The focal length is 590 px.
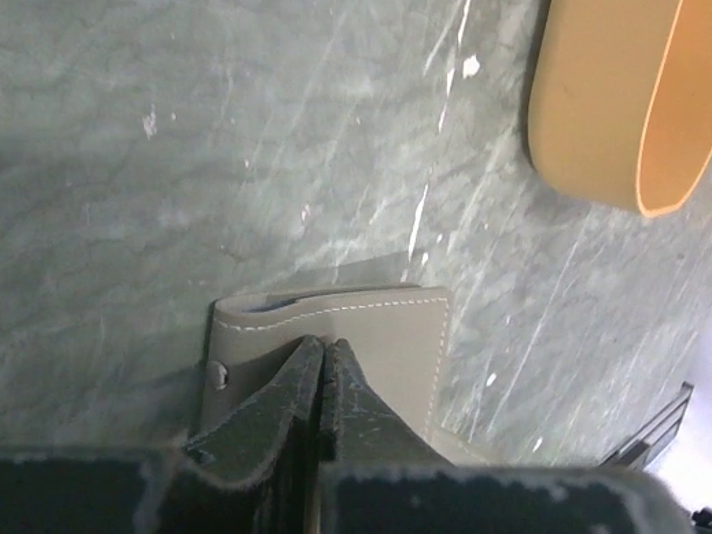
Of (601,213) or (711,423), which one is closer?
(601,213)

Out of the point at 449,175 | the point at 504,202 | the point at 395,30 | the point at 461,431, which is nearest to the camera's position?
the point at 395,30

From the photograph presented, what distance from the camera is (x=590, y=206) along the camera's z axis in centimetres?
28.6

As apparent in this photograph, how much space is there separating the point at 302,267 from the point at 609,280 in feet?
0.83

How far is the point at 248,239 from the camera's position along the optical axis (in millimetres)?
137

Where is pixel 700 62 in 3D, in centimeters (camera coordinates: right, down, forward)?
(14.3, -8.5, 24.8)

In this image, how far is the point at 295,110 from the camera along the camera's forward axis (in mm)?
135

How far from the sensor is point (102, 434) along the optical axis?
12.4 cm

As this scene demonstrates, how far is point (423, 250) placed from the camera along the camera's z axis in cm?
19.1

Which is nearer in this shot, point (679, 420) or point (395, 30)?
point (395, 30)

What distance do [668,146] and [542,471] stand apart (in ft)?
0.86

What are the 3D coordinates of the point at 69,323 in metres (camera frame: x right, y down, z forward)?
(-0.054, 0.011, 0.111)

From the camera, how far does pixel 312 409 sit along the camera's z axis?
0.10 m

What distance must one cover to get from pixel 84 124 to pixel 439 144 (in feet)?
0.35

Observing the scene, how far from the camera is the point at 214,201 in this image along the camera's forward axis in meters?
0.13

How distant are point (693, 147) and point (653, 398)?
15.57 inches

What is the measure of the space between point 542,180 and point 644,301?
0.23 meters

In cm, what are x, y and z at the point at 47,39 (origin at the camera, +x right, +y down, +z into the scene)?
(-4.9, -3.6, 9.4)

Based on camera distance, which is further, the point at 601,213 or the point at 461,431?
the point at 601,213

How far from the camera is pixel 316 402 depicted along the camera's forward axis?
104mm

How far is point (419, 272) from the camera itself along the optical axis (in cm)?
19.5

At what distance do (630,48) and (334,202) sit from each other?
10.1 cm

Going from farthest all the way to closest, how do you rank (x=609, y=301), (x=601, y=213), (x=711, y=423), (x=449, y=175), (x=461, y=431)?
(x=711, y=423)
(x=609, y=301)
(x=601, y=213)
(x=461, y=431)
(x=449, y=175)
